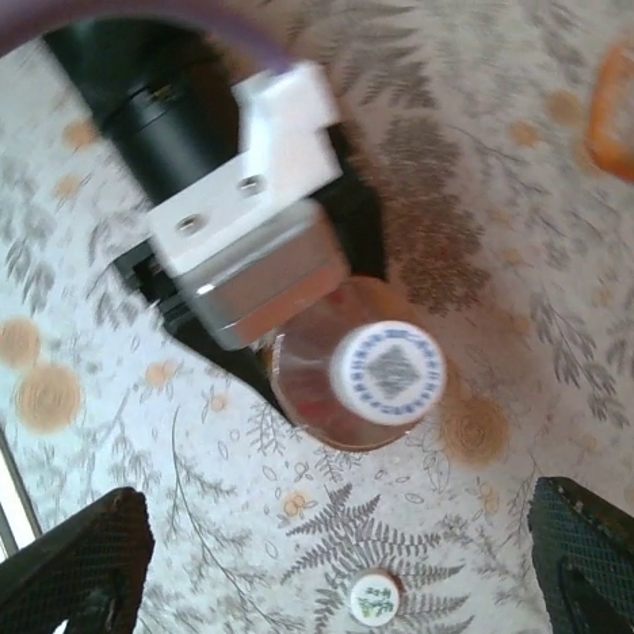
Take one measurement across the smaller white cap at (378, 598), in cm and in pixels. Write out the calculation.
Real span ~ 2.9 cm
Edges: (350, 598), (400, 598)
Apparent span = 400 - 350 = 50 px
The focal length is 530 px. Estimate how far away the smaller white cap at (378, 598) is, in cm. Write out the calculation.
Depth = focal length * real span / apparent span = 530 * 2.9 / 50 = 30.7 cm
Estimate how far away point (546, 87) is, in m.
0.384
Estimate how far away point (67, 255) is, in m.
0.335
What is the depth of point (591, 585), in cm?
7.7
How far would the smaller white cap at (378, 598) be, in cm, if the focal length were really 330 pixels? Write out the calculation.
Depth = focal length * real span / apparent span = 330 * 2.9 / 50 = 19.1 cm
